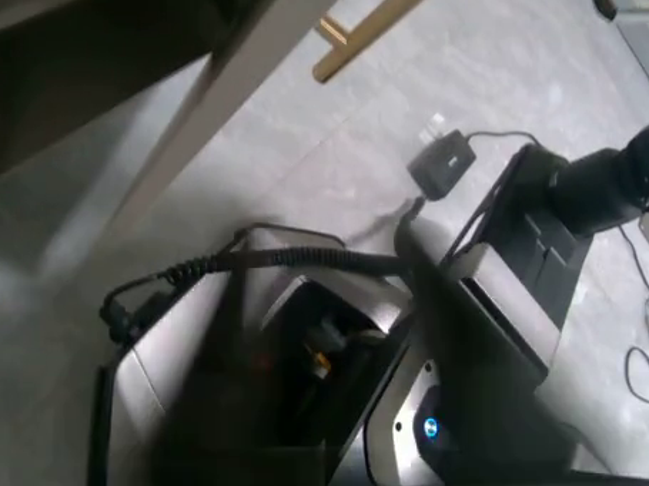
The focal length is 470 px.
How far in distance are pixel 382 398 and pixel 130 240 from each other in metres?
0.46

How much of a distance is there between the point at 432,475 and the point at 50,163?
596 millimetres

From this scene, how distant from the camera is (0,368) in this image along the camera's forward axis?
525 mm

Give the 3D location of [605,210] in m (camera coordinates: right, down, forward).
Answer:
(0.295, -0.034, 0.504)

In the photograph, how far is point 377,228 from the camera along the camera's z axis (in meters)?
0.98

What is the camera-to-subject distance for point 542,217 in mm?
517

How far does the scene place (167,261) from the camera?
0.68 m

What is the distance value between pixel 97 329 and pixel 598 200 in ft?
2.05

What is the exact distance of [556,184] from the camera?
1.756 ft

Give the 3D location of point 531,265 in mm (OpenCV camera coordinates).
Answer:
(205, 23, 473)

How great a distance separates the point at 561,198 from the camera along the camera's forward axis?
20.76 inches

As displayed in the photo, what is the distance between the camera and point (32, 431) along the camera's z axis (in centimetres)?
53.6

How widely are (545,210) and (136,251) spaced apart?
1.759 feet

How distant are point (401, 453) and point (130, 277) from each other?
46.3cm

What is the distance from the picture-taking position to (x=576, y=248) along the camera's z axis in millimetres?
529

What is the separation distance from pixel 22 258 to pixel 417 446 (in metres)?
0.52

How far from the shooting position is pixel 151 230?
2.225ft

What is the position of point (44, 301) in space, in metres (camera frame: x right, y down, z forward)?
(-0.361, 0.075, 0.569)
